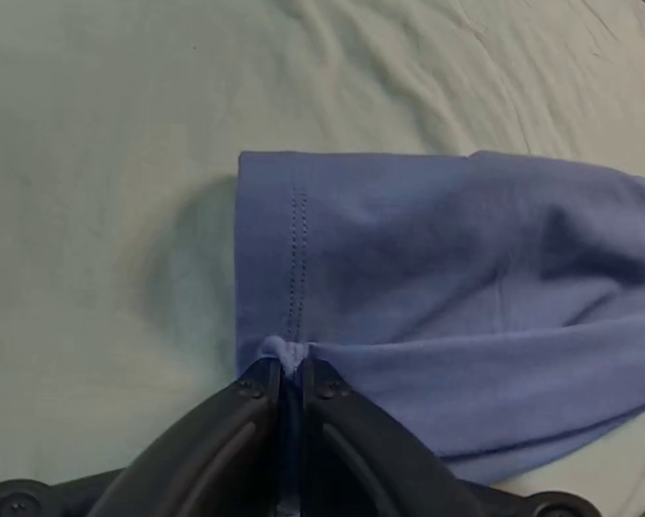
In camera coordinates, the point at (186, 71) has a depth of 0.15 meters.
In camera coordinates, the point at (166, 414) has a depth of 0.12 meters.
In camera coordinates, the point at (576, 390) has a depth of 0.17 meters.
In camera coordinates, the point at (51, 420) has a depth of 0.10 meters.
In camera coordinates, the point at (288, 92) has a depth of 0.16 meters.
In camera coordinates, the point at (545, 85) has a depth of 0.22 meters.
